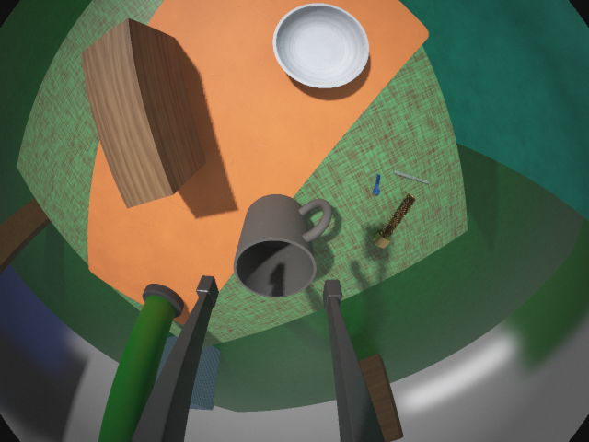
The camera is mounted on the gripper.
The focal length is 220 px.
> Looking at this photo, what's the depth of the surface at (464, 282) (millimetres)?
1535 millimetres
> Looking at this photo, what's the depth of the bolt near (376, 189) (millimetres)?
268 millimetres
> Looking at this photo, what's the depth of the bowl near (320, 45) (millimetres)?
178 millimetres
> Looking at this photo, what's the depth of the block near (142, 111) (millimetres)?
126 millimetres
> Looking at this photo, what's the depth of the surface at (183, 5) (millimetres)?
138 millimetres
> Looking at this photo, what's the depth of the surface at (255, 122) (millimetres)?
225 millimetres
